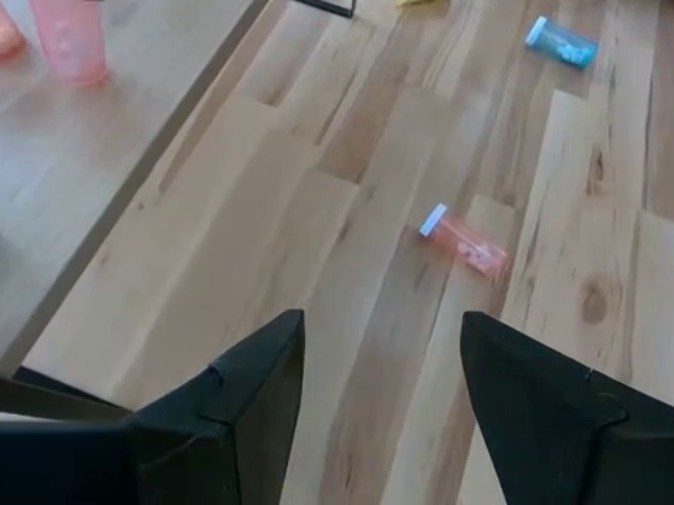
TCP-closest the pink bottle @ (446, 227) or the blue bottle @ (552, 39) ... pink bottle
